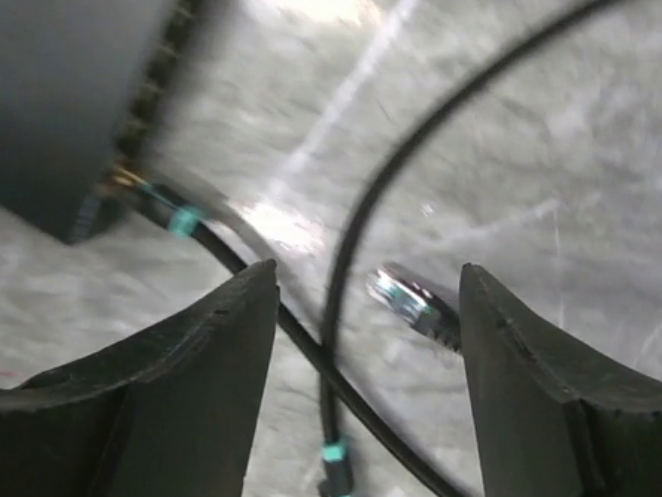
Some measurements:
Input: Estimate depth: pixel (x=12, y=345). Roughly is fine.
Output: Approximately 27 cm.
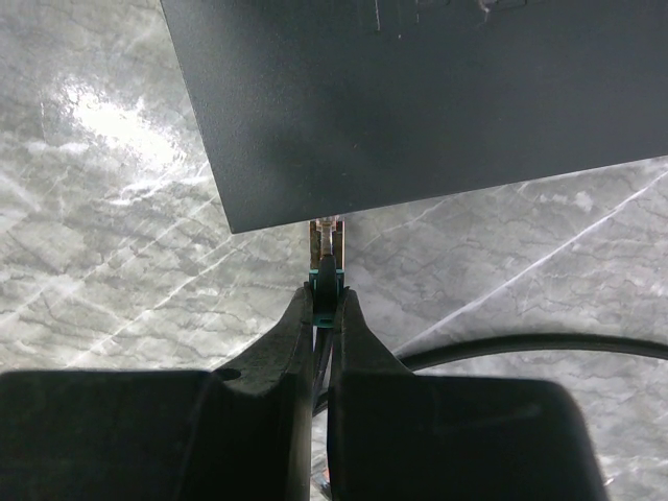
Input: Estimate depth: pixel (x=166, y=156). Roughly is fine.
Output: Approximately 13 cm.
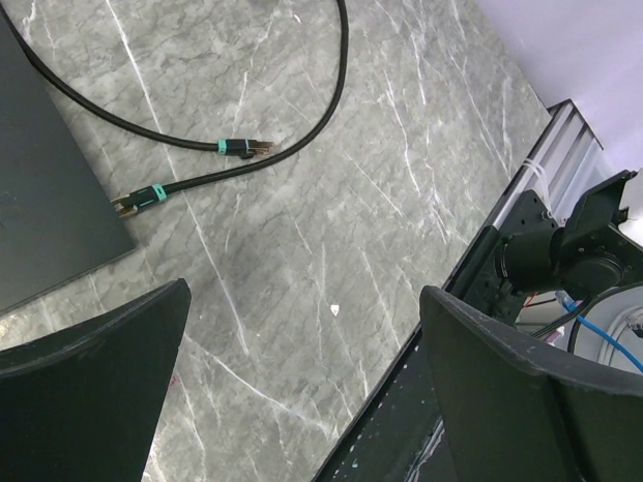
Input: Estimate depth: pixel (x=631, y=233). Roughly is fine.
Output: Approximately 30 cm.
